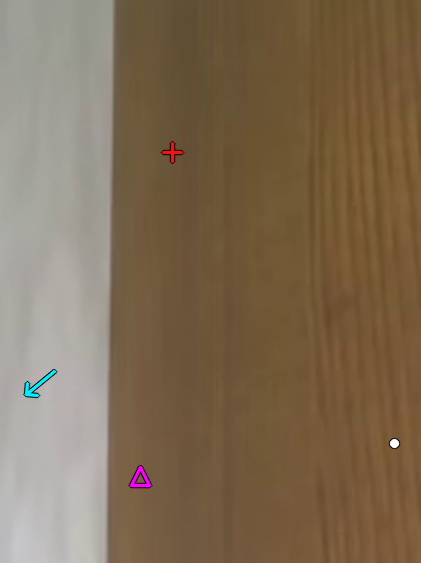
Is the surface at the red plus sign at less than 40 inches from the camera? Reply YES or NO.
YES.
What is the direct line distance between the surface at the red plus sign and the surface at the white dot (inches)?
It's about 12.3 inches.
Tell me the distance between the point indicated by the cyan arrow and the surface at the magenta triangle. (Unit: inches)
Close to 4.2 inches.
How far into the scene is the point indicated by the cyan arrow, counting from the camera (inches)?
The depth is 24.1 inches.
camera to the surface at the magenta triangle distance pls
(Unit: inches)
About 22.5 inches from the camera.
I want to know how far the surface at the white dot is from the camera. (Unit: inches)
Roughly 14.1 inches from the viewpoint.
